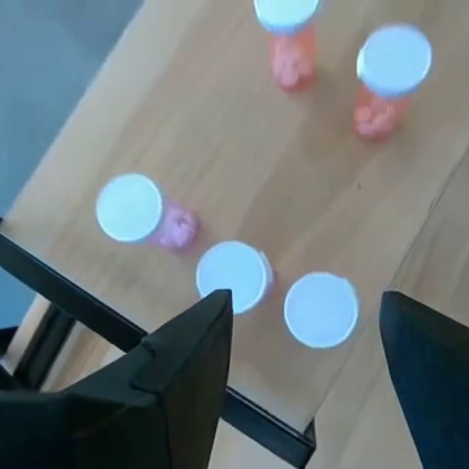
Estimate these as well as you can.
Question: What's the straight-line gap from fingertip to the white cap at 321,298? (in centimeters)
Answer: The white cap at 321,298 is 4.1 centimeters away.

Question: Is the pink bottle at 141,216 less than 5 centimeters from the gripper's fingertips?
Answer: Nope

